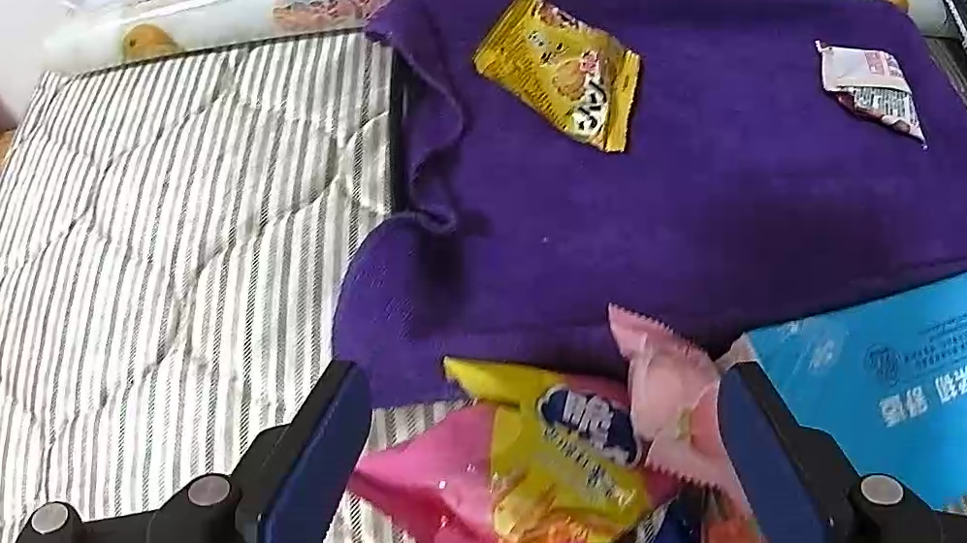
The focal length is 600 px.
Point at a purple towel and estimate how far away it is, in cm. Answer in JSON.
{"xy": [751, 205], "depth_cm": 28.5}
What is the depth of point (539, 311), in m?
0.246
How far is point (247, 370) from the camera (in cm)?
22.6
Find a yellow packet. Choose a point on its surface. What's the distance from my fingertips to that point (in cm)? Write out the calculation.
Where the fingertips would meet: pixel (544, 372), depth: about 13.1 cm
Yellow packet: pixel (563, 65), depth: about 27.3 cm
Ahead = object depth - fingertip depth = 27.3 - 13.1 = 14.2 cm
Right of the fingertips: about 0.8 cm
Down from the fingertips: about -10.6 cm
Total distance = sqrt(ahead^2 + right^2 + down^2) = sqrt(14.2^2 + 0.8^2 + (-10.6)^2) = 17.7 cm
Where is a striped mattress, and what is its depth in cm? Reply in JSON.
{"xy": [179, 213], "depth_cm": 26.4}
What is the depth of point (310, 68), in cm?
32.0
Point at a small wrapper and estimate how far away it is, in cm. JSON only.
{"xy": [870, 82], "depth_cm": 31.6}
